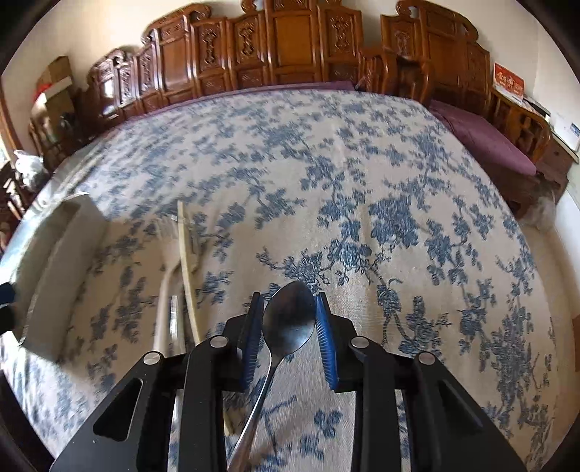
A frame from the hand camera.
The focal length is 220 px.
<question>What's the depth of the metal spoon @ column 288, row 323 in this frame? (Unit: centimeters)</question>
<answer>Approx. 11.5 centimeters</answer>
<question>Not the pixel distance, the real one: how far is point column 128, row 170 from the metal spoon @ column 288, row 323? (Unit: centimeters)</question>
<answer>Approx. 39.0 centimeters</answer>
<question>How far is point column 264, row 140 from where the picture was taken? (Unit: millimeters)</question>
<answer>Approx. 298 millimeters</answer>
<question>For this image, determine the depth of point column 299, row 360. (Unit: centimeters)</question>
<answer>Approx. 12.6 centimeters</answer>
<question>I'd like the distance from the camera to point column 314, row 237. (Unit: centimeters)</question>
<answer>Approx. 18.3 centimeters</answer>
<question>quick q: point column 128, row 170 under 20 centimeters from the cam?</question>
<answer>No</answer>
